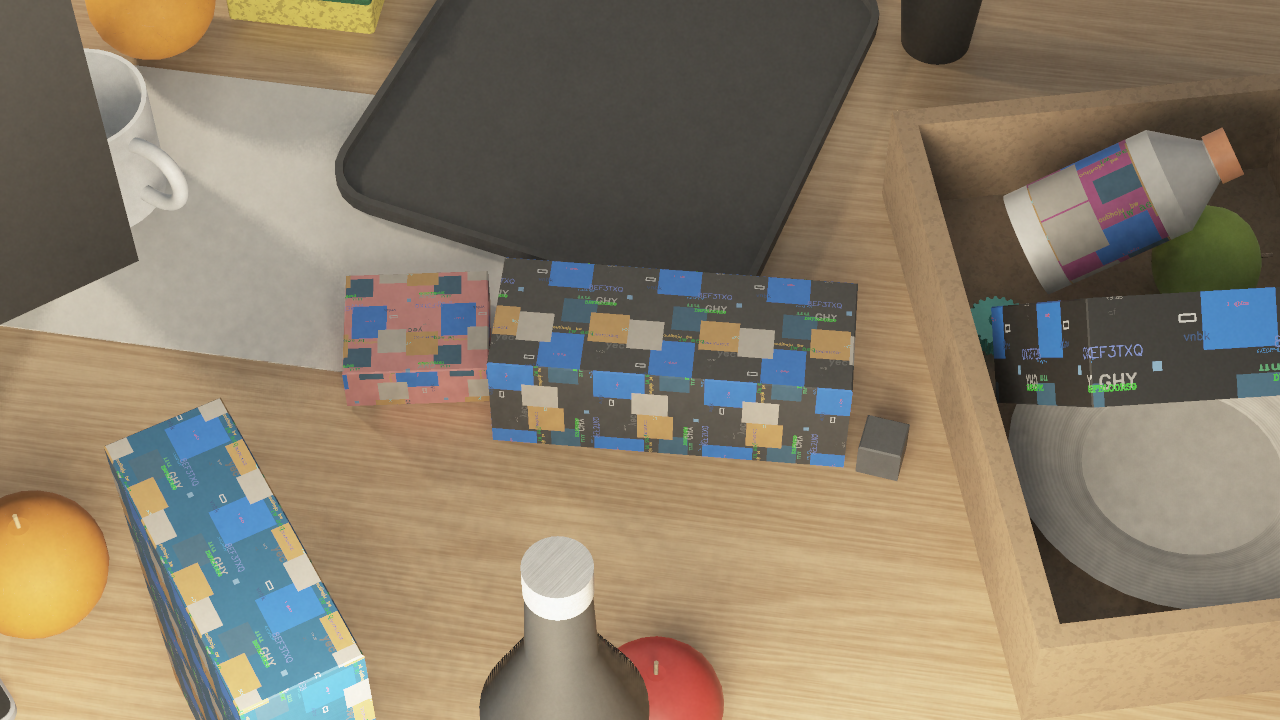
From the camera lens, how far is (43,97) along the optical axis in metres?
1.223

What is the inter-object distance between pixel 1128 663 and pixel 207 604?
482 mm

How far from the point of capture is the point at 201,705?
3.867ft

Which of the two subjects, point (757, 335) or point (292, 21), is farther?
point (292, 21)

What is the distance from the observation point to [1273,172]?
1483 millimetres

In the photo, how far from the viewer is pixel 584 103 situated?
1526 mm

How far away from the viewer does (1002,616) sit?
1.272 meters

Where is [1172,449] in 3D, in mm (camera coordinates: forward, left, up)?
(1354, -307, -52)

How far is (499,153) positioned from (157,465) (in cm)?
46.7

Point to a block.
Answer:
[882,447]

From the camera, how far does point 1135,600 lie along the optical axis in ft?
4.252

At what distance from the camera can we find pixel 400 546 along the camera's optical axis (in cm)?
132.1

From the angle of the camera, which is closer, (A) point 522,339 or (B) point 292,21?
(A) point 522,339

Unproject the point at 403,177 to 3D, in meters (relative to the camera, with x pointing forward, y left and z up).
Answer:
(1.486, 0.150, 0.116)

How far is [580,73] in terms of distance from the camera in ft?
5.060

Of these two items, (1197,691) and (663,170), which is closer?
(1197,691)

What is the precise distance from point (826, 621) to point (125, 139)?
1.678ft

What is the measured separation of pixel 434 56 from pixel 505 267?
0.258 meters
